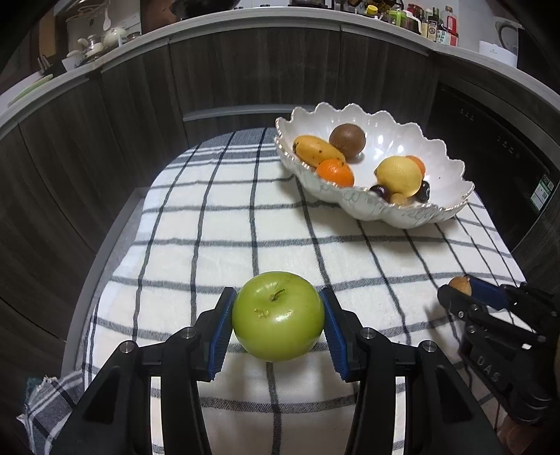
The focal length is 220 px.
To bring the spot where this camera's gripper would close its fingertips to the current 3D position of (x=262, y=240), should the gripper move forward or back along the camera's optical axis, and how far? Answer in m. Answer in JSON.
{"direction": "forward", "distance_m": 0.091}

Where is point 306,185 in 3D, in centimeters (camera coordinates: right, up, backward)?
(2.9, 5.4, -21.3)

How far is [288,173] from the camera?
30.0 centimetres

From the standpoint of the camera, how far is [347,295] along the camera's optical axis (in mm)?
181

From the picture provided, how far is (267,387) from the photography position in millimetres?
130

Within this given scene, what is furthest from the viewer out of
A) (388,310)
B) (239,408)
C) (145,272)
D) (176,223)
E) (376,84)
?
(376,84)

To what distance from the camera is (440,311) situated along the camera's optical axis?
16.1 centimetres

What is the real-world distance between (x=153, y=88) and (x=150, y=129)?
0.634 feet

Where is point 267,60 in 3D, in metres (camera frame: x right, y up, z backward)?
(-0.035, 0.602, -0.545)

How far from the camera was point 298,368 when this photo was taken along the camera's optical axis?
140 mm

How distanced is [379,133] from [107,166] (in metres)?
1.034

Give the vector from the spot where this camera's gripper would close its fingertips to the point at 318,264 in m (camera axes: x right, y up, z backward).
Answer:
(0.039, 0.010, -0.073)

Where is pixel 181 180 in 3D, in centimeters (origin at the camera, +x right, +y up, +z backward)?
(-14.7, 8.9, -29.7)

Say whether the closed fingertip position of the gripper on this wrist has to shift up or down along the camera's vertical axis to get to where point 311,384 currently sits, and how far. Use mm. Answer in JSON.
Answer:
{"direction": "down", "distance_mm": 73}

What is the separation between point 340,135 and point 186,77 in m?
0.671

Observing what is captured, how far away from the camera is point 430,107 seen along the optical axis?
0.572 meters

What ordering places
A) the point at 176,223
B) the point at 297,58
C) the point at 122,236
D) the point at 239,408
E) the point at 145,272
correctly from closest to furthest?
the point at 239,408 → the point at 145,272 → the point at 176,223 → the point at 297,58 → the point at 122,236

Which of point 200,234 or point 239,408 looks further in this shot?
point 200,234

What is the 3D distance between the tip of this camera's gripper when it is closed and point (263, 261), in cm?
7.6

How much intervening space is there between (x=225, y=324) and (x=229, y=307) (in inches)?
0.46

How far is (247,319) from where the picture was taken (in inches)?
3.61

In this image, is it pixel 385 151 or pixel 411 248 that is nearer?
pixel 411 248

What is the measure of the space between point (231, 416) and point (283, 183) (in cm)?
26.7

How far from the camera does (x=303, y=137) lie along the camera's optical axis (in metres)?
0.269

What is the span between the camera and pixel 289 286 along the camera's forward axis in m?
0.100

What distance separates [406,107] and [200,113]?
81.8 centimetres

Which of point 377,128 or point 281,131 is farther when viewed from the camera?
point 377,128
